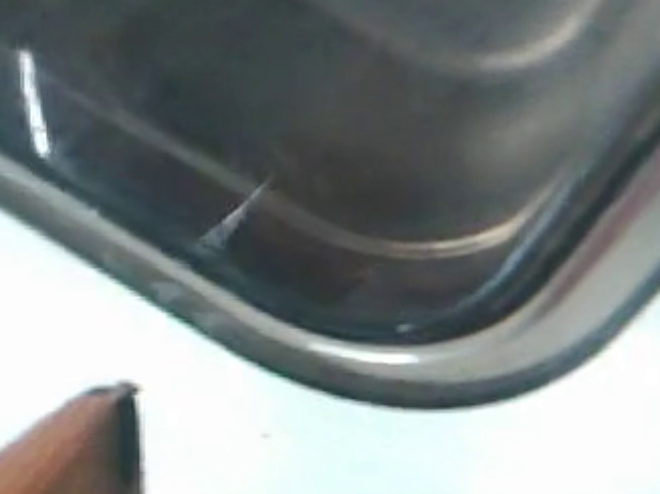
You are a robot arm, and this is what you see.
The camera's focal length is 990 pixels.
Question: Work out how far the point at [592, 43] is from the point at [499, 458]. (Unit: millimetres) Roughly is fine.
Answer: 113 mm.

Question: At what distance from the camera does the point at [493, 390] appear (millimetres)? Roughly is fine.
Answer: 143 mm.

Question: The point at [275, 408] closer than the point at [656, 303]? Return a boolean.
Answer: False

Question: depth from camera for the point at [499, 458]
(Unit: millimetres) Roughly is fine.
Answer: 248 mm.

